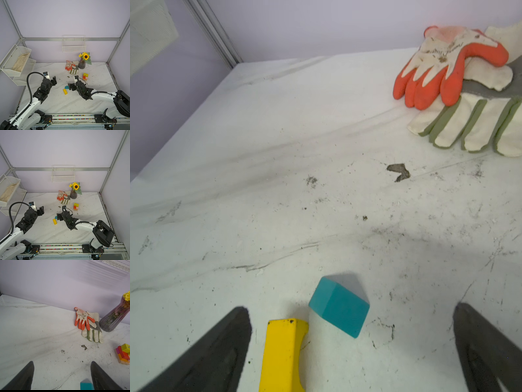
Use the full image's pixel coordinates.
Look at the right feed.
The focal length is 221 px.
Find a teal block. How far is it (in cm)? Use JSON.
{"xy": [339, 310], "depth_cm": 19.7}
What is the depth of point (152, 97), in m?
0.496
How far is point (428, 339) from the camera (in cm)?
18.6
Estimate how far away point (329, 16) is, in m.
0.459
